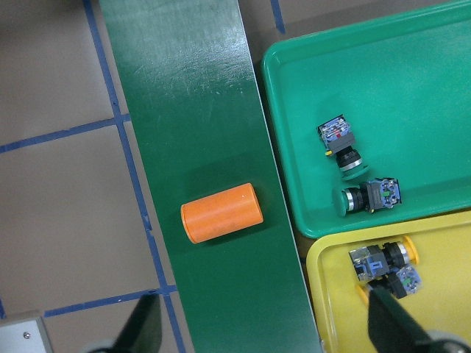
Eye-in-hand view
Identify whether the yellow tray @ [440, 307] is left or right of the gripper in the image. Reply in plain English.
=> Aligning the TCP with the yellow tray requires a shift to the right.
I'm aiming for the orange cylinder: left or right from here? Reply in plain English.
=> To bring the tool in line with the orange cylinder, nudge it left.
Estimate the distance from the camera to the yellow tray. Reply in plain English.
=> Relative to the camera, the yellow tray sits at a depth of 46.4 centimetres.
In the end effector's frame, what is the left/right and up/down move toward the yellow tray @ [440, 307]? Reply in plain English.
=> The alignment correction needed for the yellow tray @ [440, 307] in gripper coordinates is 26.4 centimetres to the right and 15.3 centimetres down.
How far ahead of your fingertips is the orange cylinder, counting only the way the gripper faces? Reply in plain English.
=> The along-axis distance from the fingertips to the orange cylinder works out to 20.7 centimetres.
